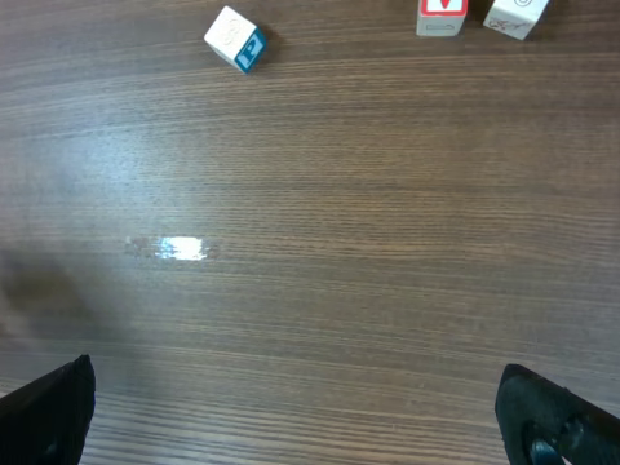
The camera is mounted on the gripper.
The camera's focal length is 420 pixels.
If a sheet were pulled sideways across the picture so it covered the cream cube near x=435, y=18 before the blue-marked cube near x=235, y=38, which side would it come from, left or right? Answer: Right.
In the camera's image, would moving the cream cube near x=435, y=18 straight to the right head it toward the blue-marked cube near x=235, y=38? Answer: No.
